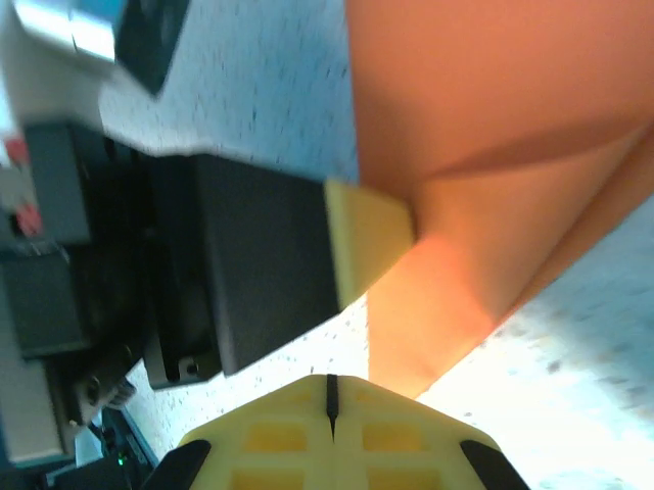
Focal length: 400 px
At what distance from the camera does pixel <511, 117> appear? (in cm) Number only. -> 10.8
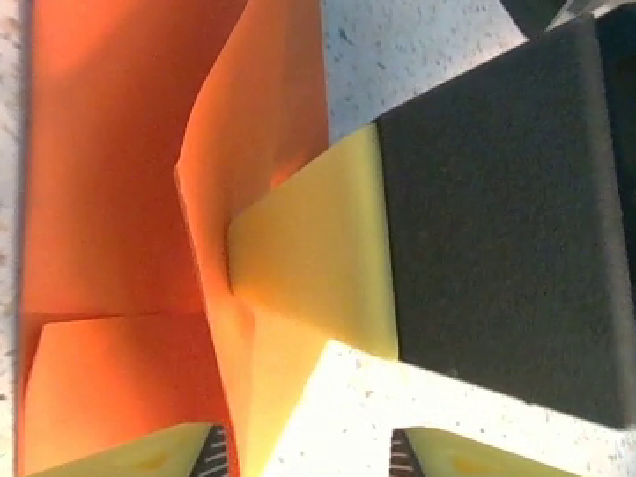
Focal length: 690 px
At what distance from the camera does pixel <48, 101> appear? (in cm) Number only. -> 12.9
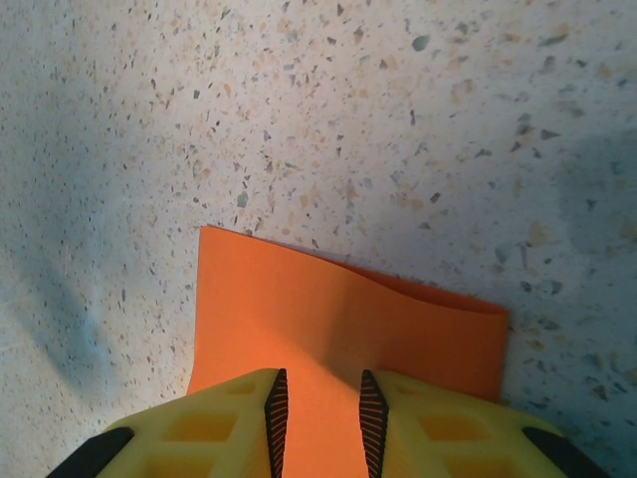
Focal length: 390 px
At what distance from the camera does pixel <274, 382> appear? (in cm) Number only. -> 8.0
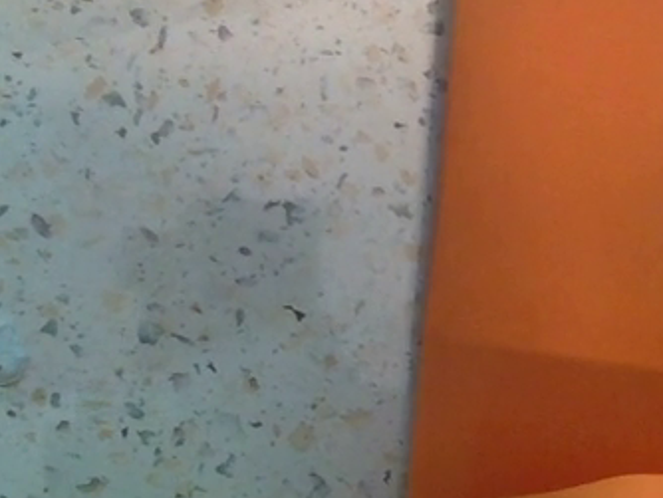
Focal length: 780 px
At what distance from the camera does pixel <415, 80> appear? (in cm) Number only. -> 12.2
